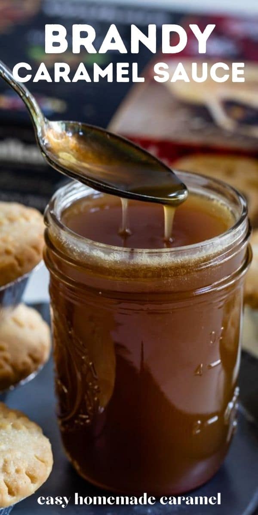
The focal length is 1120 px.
Prompt: Counting whichever dimension is longest, which is bigger, the glass mason jar at pixel <147, 349> or the jar rim at pixel <173, 250>?
Response: the glass mason jar

Prompt: What distance is the glass mason jar at pixel <147, 349> from the camera at? No need to be exact.
Response: 373 millimeters

Prompt: Judging by the image, how wide do you think the glass mason jar at pixel <147, 349> is? No need to be exact.
Response: 63 millimeters

Prompt: From the glass mason jar at pixel <147, 349>, how far is the jar rim at pixel <173, 250>? No need to be exact.
Response: 36 millimeters

Prompt: Could you estimate how far the jar rim at pixel <173, 250> is from the camera? No need to be exact.
Response: 360 millimeters

